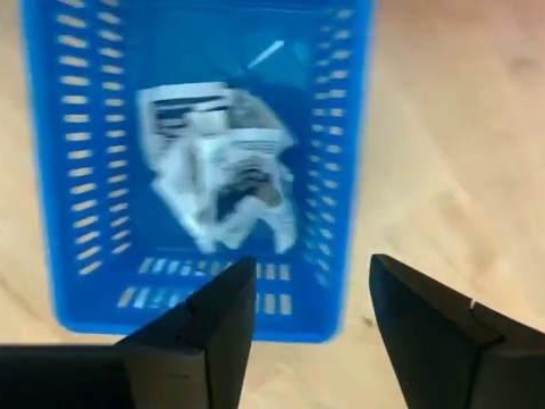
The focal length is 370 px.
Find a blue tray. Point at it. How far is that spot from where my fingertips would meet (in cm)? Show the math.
Where the fingertips would meet: at (311, 269), depth ~ 10.9 cm
Blue tray: at (70, 170), depth ~ 14.1 cm
Forward = object depth - fingertip depth = 14.1 - 10.9 = 3.2 cm
Right of the fingertips ~ -9.0 cm
Down from the fingertips ~ -3.2 cm
Straight-line distance = sqrt(forward**2 + right**2 + down**2) = sqrt(3.2**2 + (-9.0)**2 + (-3.2)**2) = 10.1 cm
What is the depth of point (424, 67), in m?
0.177
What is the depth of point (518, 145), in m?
0.187
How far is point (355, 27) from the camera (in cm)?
12.3
